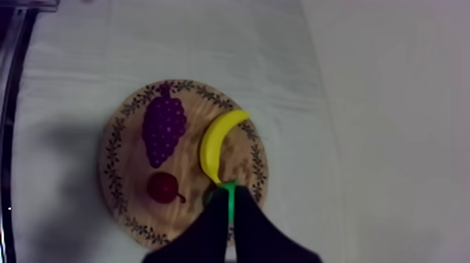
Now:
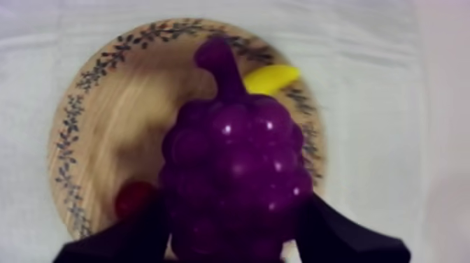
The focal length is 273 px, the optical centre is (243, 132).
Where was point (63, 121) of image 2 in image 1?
[112, 133]
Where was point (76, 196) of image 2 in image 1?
[118, 183]
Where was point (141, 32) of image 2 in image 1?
[160, 85]
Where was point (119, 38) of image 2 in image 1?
[147, 87]
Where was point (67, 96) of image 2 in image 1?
[115, 117]
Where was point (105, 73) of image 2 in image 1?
[138, 107]
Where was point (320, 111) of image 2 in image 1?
[260, 138]
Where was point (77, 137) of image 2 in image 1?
[120, 145]
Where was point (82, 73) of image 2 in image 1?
[124, 104]
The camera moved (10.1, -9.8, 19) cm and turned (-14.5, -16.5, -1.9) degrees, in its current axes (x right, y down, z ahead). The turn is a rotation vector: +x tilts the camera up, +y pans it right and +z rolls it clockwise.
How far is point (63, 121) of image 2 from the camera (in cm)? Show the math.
Match in image 1: (112, 133)
Lens distortion: too large to triangulate
Depth ≈ 24.1 cm
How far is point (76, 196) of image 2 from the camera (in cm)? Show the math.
Match in image 1: (118, 183)
Lens distortion: too large to triangulate
Depth ≈ 24.6 cm
